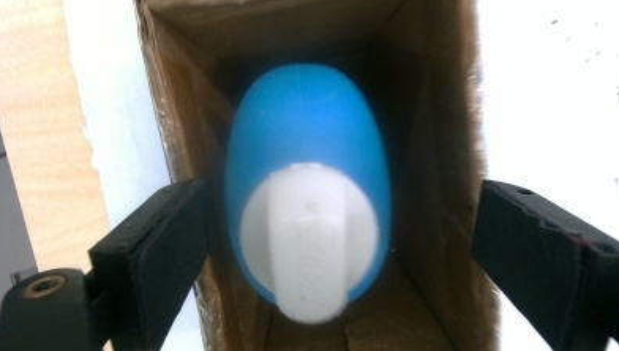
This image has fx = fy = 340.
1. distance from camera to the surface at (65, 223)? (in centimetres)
~29.6 centimeters
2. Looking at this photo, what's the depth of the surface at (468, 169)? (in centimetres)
~11.5 centimeters
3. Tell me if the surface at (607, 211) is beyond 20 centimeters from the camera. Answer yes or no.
yes
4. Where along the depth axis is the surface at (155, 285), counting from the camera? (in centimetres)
~6.8 centimeters
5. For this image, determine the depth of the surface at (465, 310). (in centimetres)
~13.2 centimeters
